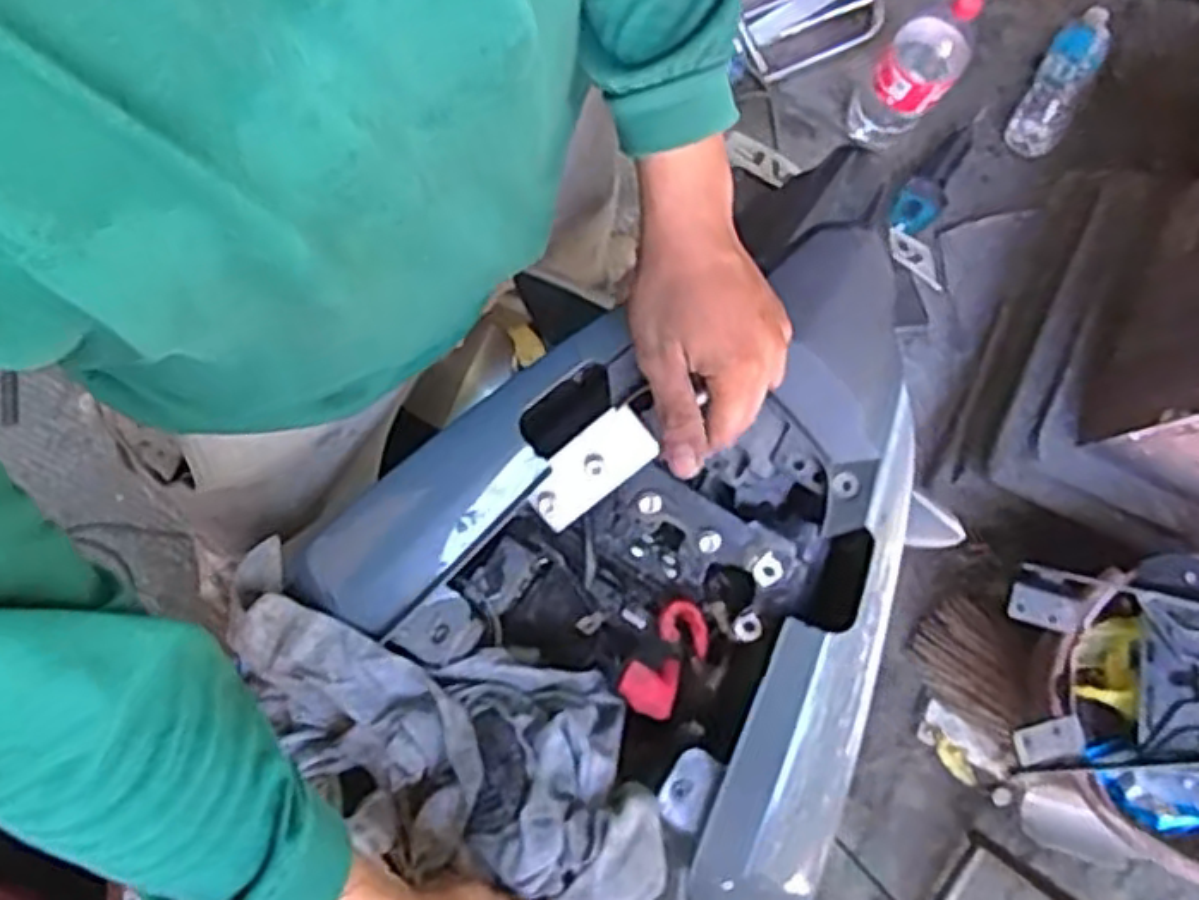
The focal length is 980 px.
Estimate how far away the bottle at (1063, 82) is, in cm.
155.0
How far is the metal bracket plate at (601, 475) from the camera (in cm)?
61.0
